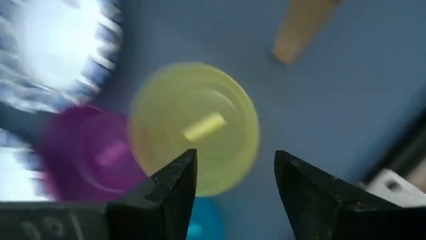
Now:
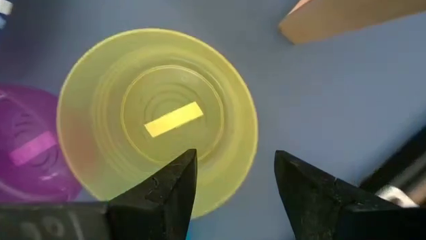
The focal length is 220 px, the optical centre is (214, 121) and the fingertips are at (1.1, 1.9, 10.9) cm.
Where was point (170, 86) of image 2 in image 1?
[201, 103]
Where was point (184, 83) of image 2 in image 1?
[211, 101]
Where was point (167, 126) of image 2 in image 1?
[199, 133]
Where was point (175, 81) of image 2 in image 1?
[204, 99]
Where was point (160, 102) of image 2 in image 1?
[193, 115]
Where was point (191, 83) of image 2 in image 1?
[215, 100]
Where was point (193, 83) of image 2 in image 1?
[217, 100]
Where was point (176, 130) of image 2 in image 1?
[205, 134]
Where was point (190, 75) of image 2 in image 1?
[214, 94]
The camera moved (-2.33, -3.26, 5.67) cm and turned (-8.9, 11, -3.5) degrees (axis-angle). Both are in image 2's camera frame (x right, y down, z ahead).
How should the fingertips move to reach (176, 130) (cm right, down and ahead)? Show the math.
In image 1: (205, 134)
Lens distortion: small
Corrected for the turn = (205, 134) rotated by (8.9, -11, 3.5) degrees = (162, 98)
Shift in y = 98 − 130 = -32 px
Pixels from centre = 98 − 121 = -23 px
Depth = (focal length × move down − pixels from centre × move ahead) / shift = (220 × (-3.26) − (-23) × 5.67) / (-32) = (-717.2 − (-130.41)) / (-32) = -586.79 / (-32) = 18.3 cm
Right of the camera = (x − centre x) × depth / focal length = (176 − 214) × 18.3 / 220 = -3.2 cm
Down from the camera = (y − centre y) × depth / focal length = (130 − 121) × 18.3 / 220 = 0.7 cm
From the fingertips = (right, down, depth) − fingertips = (-3.2, 0.7, 18.3) − (1.1, 1.9, 10.9) = (-4.3, -1.2, 7.4) cm
If I closed now, would that point be between the fingertips? no
